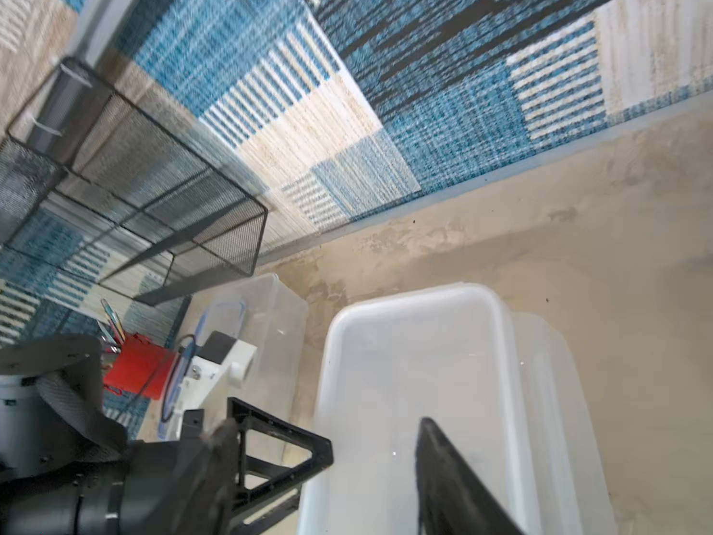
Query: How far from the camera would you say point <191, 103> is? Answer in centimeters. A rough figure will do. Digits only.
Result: 43
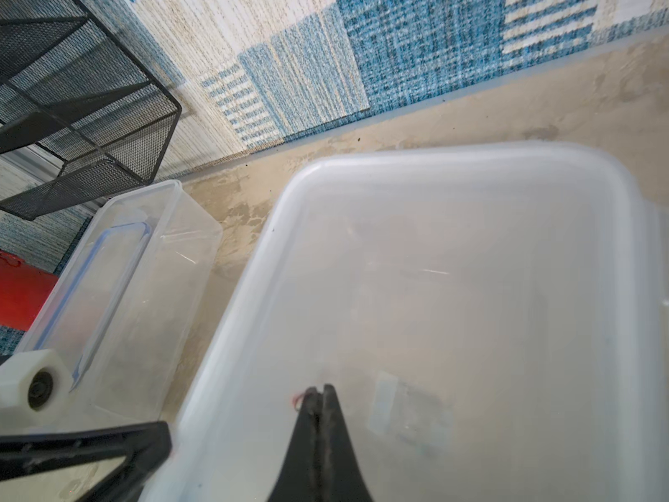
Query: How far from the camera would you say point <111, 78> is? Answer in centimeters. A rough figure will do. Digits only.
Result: 38
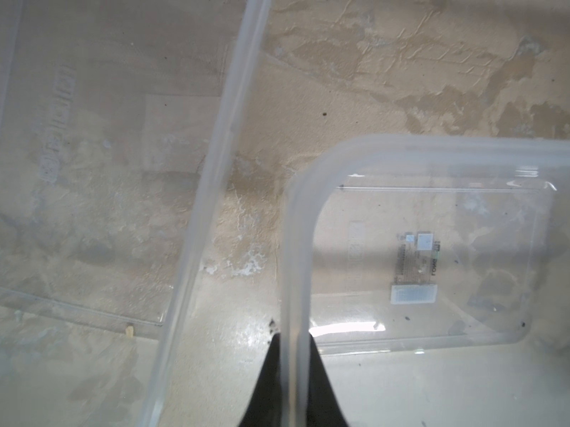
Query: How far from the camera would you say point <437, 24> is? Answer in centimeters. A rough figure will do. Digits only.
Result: 14
